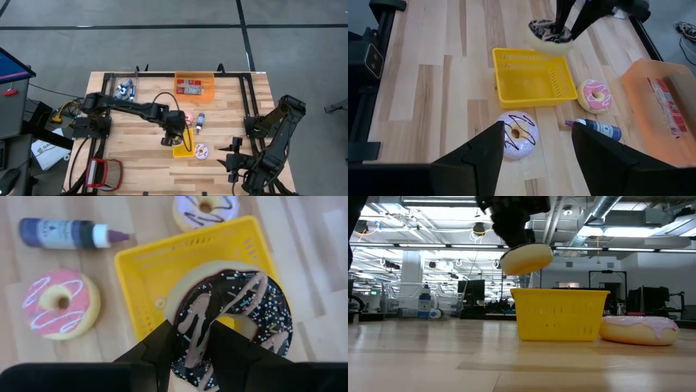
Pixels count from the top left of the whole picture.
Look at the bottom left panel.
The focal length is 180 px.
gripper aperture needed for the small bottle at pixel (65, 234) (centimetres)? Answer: 3.3 centimetres.
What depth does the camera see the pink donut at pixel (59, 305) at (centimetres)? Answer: 20.4 centimetres.
